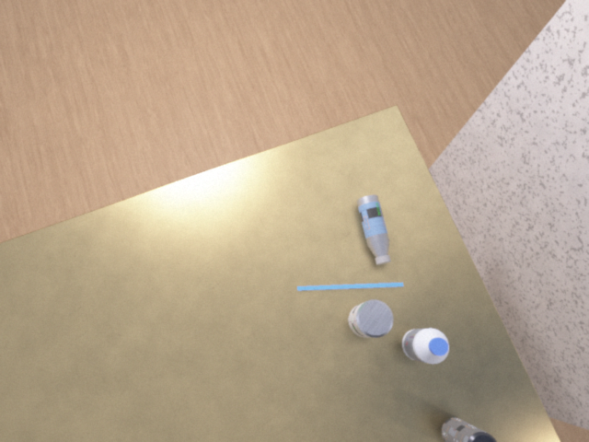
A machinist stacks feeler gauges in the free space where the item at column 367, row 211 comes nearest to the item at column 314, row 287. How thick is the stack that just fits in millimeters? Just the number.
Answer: 38
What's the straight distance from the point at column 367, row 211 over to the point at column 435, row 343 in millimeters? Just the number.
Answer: 292
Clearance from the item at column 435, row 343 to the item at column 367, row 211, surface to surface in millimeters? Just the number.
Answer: 141
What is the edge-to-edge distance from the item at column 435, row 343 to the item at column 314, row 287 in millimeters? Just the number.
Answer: 88
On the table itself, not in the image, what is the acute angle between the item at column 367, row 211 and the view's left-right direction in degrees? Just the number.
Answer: 78
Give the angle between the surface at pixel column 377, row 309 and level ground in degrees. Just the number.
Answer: 0
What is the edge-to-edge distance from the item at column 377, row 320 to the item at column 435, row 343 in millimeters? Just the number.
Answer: 51
